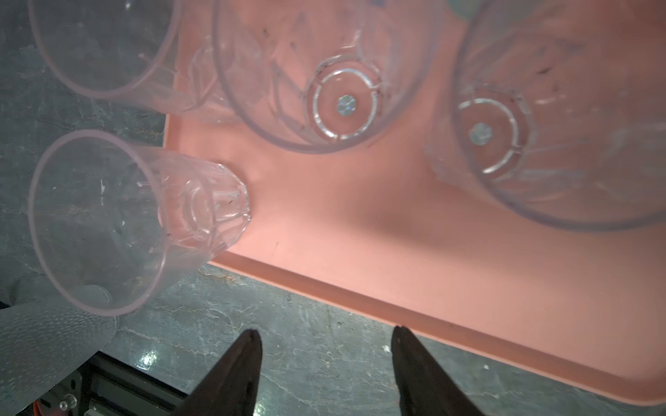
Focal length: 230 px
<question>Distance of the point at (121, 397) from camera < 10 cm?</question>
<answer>no</answer>
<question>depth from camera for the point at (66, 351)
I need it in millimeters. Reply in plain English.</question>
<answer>The camera sees the point at (66, 351) at a depth of 191 mm.</answer>
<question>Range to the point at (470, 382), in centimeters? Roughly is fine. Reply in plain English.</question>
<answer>In this image, the depth of the point at (470, 382) is roughly 17 cm.</answer>
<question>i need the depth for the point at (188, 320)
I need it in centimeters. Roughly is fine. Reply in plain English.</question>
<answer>The point at (188, 320) has a depth from the camera of 22 cm.</answer>
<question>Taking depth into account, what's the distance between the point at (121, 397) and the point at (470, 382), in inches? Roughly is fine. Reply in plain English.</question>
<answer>distance from the point at (121, 397) to the point at (470, 382) is roughly 13 in</answer>
